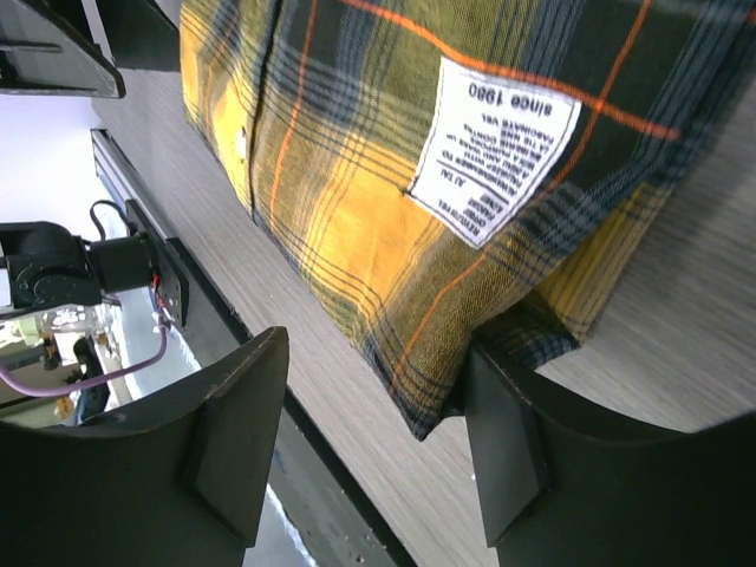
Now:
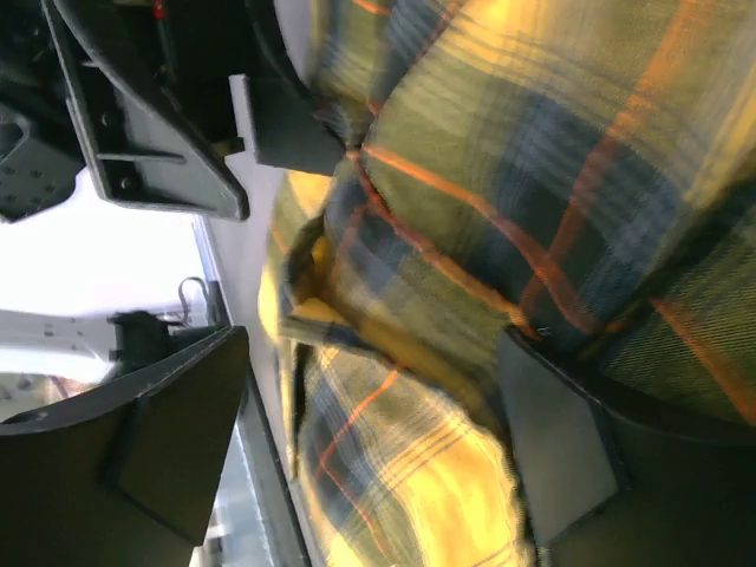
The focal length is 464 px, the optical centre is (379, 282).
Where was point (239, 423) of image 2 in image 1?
[184, 338]
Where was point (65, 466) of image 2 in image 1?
on the gripper
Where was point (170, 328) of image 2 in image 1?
[87, 246]
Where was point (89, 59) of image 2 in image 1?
out of view
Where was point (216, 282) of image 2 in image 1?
[134, 201]
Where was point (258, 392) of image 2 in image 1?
[198, 273]
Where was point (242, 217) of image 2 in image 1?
moved
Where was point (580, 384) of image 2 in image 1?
on the gripper
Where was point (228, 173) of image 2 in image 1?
moved
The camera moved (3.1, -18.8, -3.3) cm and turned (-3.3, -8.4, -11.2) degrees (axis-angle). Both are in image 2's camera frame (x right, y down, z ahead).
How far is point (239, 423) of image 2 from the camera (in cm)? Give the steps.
Match in image 1: (184, 338)
Lens distortion: small
With the camera's turn undone = (184, 338) rotated by (3.3, 8.4, 11.2) degrees = (256, 279)
Parallax in y = 279 − 423 = -144 px
Pixels from centre = 279 − 282 = -3 px
Depth = (focal length × move down − pixels from centre × move ahead) / parallax = (464 × (-18.8) − (-3) × (-3.3)) / (-144) = (-8723.2 − 9.9) / (-144) = -8733.1 / (-144) = 60.6 cm
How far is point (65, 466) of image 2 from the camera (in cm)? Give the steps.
Match in image 1: it moves with the camera, so can't triangulate
Estimated depth ≈ 6.4 cm
